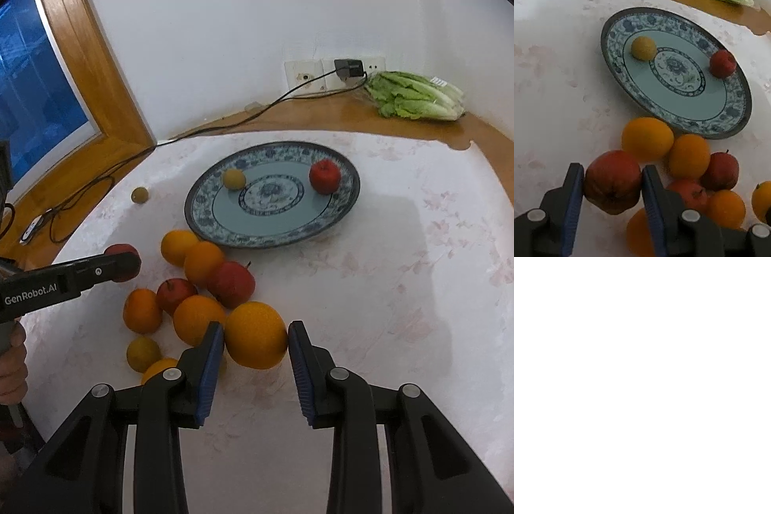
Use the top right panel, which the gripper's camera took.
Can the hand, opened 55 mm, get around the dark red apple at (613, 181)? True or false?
True.

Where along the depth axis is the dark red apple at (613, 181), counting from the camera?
105 mm.

